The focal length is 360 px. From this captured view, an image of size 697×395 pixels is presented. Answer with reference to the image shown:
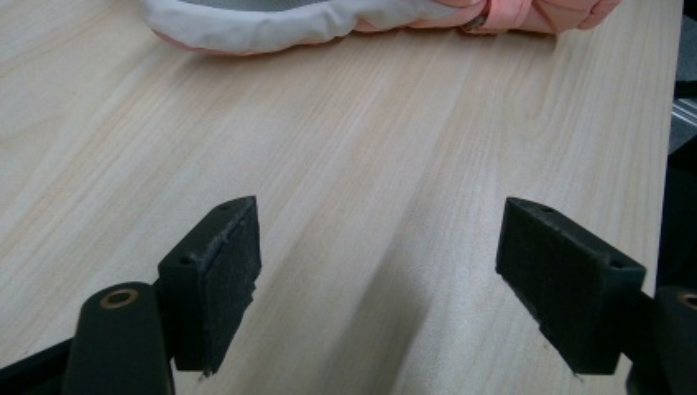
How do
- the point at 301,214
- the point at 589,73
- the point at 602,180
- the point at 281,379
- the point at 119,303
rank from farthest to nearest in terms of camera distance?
the point at 589,73 > the point at 602,180 > the point at 301,214 > the point at 281,379 > the point at 119,303

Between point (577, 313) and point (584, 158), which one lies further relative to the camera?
point (584, 158)

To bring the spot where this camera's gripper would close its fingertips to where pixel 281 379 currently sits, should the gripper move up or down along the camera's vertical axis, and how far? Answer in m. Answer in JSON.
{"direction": "down", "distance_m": 0.049}

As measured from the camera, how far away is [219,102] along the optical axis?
145 mm

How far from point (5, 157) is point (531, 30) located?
9.06 inches

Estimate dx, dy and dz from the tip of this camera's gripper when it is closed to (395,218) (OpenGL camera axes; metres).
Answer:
(0.008, 0.000, -0.025)

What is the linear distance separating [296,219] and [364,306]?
0.039 metres

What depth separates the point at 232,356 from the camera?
0.366 ft

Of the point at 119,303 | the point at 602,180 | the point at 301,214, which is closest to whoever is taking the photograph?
the point at 119,303

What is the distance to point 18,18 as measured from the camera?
145 mm

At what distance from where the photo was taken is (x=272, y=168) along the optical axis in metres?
0.138

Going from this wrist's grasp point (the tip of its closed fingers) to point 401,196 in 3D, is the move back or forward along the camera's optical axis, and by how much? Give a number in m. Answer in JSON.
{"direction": "forward", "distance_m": 0.029}

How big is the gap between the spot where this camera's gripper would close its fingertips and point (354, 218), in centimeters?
2.3

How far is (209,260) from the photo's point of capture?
0.218 feet

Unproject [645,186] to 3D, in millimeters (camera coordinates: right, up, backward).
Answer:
(137, 5, -164)

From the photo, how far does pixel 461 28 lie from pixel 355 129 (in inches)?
3.38

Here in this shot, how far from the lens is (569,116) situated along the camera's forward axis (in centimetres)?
17.2

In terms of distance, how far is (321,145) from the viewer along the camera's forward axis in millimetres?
145

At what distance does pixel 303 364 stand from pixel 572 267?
0.083m

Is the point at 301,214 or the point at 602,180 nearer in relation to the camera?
the point at 301,214

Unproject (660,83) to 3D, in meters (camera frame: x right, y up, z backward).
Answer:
(0.169, 0.062, -0.192)

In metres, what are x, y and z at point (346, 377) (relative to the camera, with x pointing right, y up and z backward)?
(-0.001, -0.058, -0.114)

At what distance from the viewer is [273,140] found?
0.142 metres

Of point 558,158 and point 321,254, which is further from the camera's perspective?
point 558,158

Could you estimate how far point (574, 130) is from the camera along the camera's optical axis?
16.9 centimetres

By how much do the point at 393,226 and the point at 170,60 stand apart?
0.116 metres

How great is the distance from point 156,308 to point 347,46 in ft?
0.469
